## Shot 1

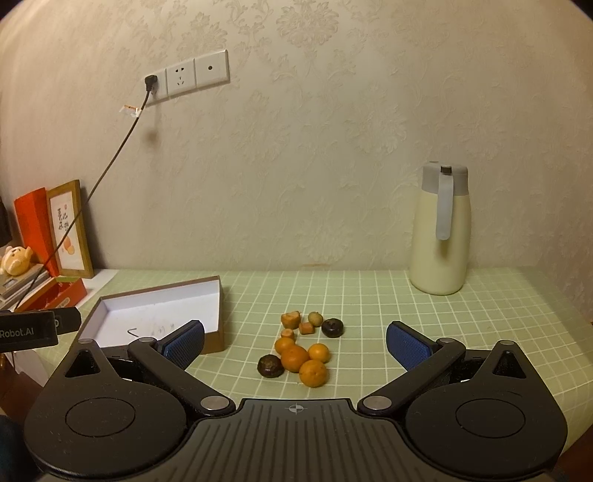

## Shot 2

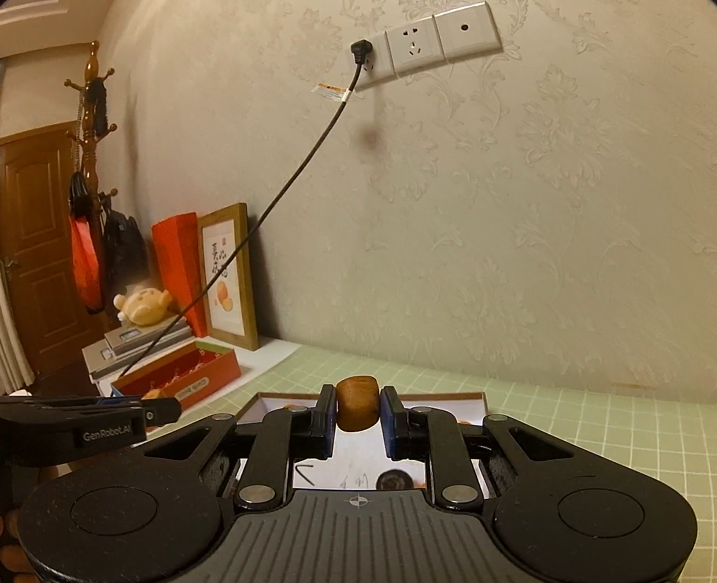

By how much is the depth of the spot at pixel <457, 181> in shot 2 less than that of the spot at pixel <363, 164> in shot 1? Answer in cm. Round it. 12
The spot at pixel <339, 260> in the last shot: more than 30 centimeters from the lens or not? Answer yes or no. yes
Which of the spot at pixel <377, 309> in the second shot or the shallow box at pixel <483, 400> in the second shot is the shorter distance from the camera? shallow box at pixel <483, 400> in the second shot
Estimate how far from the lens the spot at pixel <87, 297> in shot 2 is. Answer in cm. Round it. 107
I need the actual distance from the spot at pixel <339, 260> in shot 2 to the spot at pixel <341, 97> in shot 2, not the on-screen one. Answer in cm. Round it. 31
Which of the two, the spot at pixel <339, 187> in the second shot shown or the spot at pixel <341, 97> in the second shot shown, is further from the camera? spot at pixel <339, 187> in the second shot shown
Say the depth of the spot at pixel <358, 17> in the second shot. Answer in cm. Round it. 47
